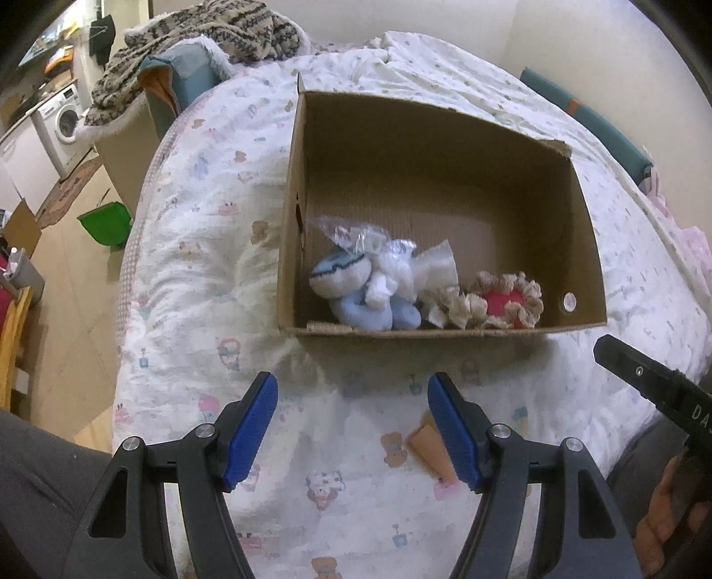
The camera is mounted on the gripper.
The bed at 187,250 lies at roughly 24 cm from the camera.
Looking through the camera, the spot at 499,412 is about 20 cm away.
In the real scene, the bed at 187,250 and the spot at 287,331 are separated by 18 cm, point to point.
Along the camera's viewing axis, the spot at 461,231 is 27 cm out.
The spot at 489,316 and the spot at 166,291 sit about 31 cm from each other.
Of the spot at 287,331 and the spot at 220,249, the camera is closer to the spot at 287,331.
From the lens, the spot at 489,316 is about 23 cm away.
